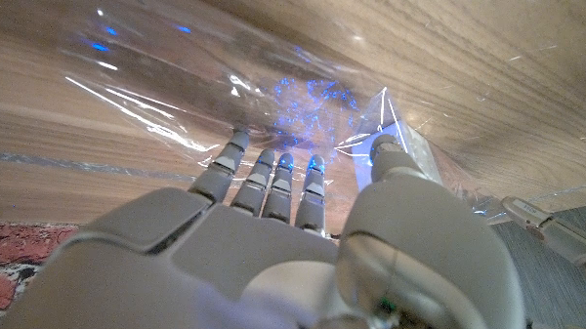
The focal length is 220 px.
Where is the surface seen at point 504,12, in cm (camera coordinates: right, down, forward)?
(10.2, -6.8, 10.4)

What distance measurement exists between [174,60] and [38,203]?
305 mm

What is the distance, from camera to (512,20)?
0.355ft

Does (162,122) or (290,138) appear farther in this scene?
(290,138)

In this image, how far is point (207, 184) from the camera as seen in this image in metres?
0.099

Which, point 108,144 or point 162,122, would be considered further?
point 108,144

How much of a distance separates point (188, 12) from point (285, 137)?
93 mm

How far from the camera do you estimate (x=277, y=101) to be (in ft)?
0.446

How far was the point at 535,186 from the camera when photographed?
0.350 m

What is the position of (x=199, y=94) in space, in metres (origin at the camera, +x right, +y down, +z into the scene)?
(-0.054, -0.038, 0.127)

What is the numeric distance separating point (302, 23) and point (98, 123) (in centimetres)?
14.8

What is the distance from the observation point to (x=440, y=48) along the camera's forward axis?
4.67 inches

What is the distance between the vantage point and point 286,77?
0.122 metres

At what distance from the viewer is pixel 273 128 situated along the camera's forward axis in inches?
6.23

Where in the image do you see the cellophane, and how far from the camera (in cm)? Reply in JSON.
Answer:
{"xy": [272, 82], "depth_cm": 12.3}

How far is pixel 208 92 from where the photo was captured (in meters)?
0.126

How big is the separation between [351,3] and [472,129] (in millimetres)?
166

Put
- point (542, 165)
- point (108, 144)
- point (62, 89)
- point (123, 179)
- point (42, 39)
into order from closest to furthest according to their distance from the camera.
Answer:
point (42, 39) → point (62, 89) → point (108, 144) → point (123, 179) → point (542, 165)
